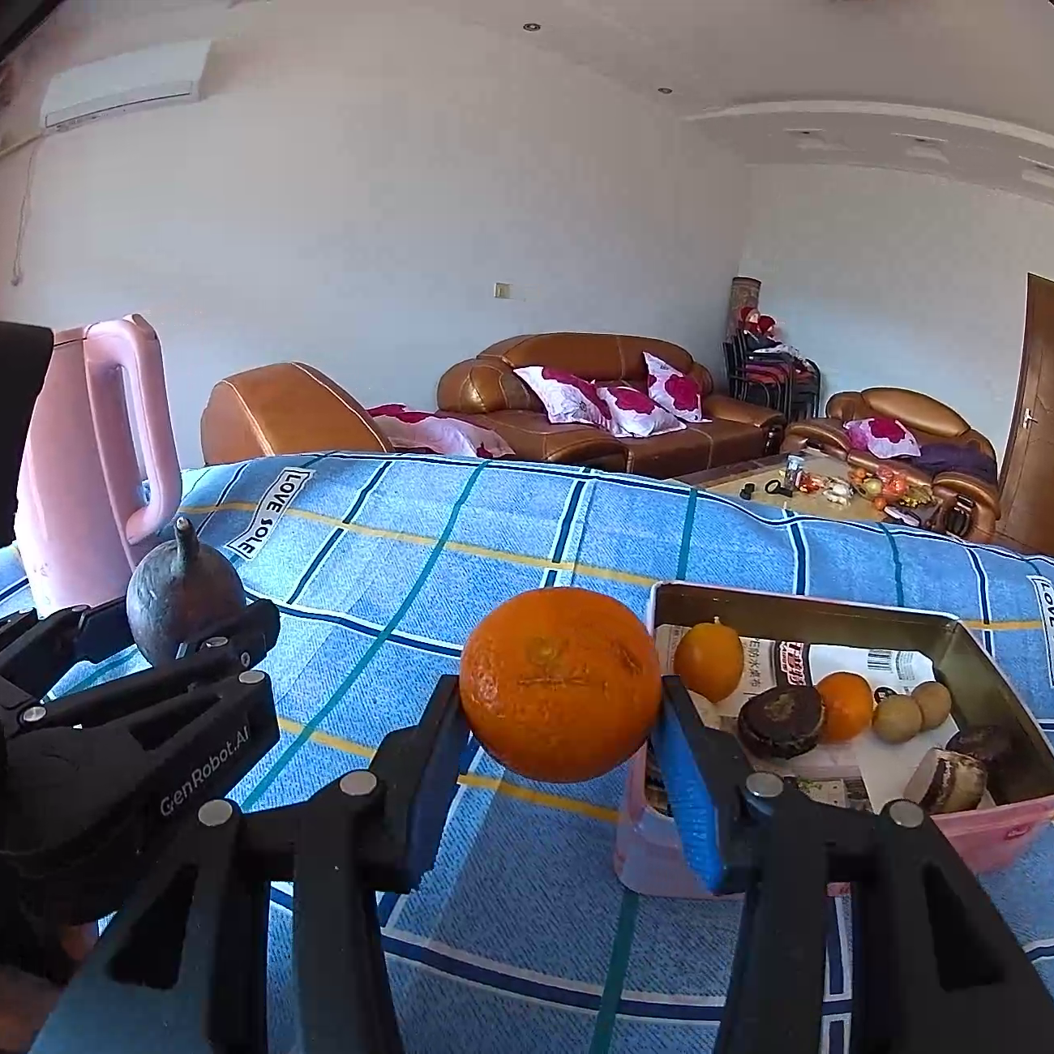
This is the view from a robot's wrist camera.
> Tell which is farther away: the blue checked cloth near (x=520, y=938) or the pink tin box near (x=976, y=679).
The pink tin box.
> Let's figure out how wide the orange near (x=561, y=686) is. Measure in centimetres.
Around 4.2 centimetres across.
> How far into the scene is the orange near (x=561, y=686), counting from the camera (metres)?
I'd say 0.096 metres.
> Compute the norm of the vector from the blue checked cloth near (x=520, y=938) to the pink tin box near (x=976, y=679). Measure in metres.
~0.266 metres
